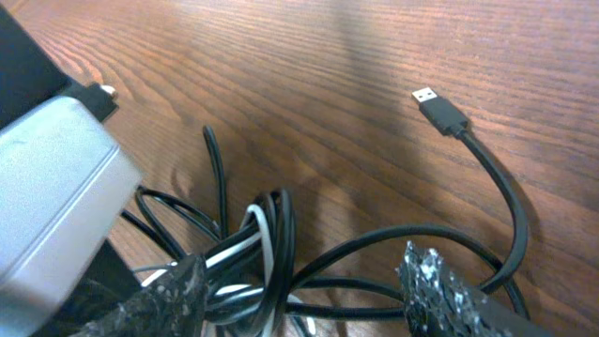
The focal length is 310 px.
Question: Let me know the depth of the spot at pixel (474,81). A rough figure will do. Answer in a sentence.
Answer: The distance from the camera to the spot at pixel (474,81) comes out to 19cm.

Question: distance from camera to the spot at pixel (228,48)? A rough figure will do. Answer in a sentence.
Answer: The estimated depth of the spot at pixel (228,48) from the camera is 30cm.

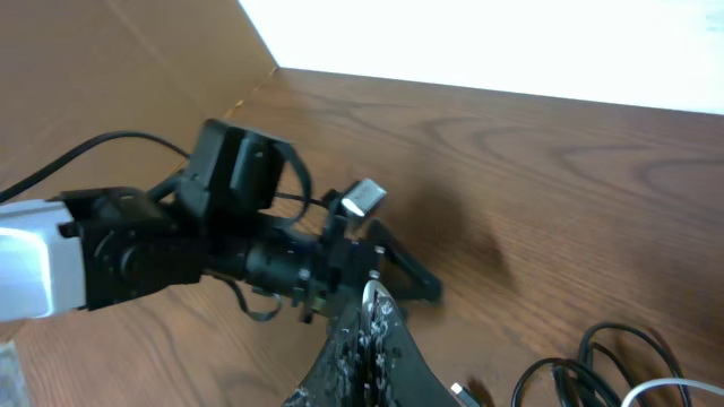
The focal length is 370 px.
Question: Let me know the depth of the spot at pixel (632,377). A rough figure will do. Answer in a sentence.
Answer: The distance from the camera to the spot at pixel (632,377) comes out to 31cm.

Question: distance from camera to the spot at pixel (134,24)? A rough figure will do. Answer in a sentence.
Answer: The estimated depth of the spot at pixel (134,24) from the camera is 70cm.

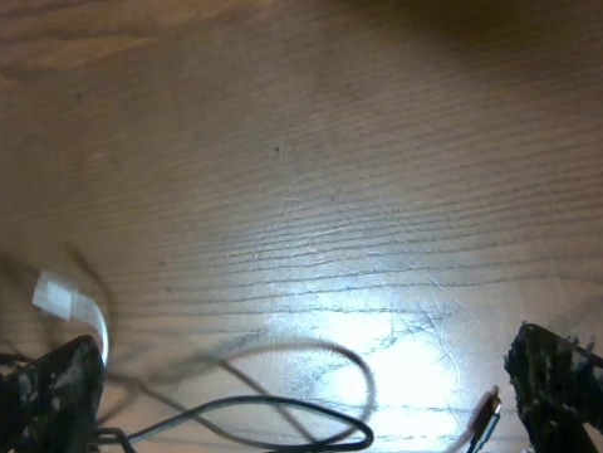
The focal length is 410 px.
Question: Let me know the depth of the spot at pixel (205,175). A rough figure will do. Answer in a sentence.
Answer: The distance from the camera to the spot at pixel (205,175) comes out to 24cm.

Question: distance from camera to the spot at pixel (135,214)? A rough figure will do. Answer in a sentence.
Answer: The estimated depth of the spot at pixel (135,214) from the camera is 25cm.

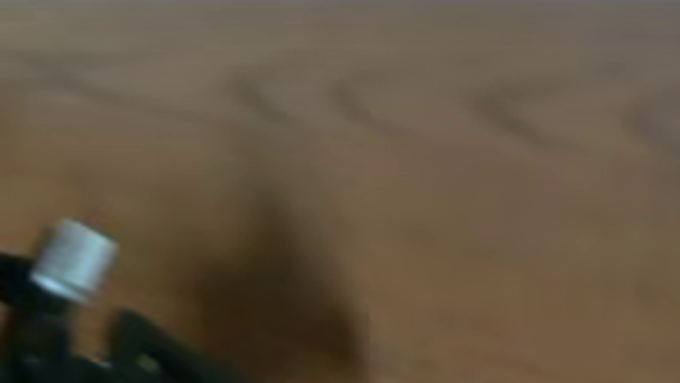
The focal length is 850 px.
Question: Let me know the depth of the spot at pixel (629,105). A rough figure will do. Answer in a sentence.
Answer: The distance from the camera to the spot at pixel (629,105) comes out to 51cm.

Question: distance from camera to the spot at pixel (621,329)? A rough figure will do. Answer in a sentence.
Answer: The estimated depth of the spot at pixel (621,329) from the camera is 43cm.

